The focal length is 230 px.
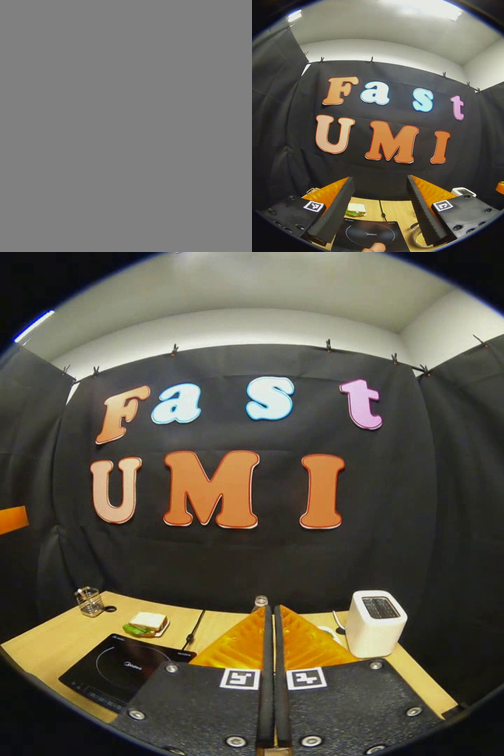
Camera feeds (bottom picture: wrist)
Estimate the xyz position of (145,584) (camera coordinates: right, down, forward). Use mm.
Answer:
(-442, 369, 790)

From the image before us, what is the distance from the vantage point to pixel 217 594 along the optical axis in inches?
31.07

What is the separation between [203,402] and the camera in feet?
2.633

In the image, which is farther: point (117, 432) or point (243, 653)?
point (117, 432)

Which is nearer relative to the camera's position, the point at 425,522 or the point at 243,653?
the point at 243,653

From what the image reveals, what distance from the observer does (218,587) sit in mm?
790

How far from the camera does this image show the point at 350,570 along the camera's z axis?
30.06 inches

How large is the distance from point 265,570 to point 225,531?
0.217 m

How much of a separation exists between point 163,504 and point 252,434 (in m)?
0.434

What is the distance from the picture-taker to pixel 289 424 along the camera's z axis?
0.779 meters

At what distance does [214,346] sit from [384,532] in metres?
1.234

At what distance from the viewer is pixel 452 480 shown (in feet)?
2.114

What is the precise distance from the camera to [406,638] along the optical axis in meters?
0.665

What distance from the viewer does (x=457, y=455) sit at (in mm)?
615

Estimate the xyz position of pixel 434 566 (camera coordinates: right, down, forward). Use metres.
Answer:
(0.750, 0.293, 0.664)

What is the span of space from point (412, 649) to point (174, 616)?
1.057 m

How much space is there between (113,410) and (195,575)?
89.4 cm

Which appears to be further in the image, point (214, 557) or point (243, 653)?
point (214, 557)

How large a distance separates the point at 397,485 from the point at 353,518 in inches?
9.69

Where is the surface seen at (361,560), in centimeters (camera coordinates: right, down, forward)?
(41.8, 24.5, 76.1)

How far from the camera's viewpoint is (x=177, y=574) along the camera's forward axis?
784 millimetres
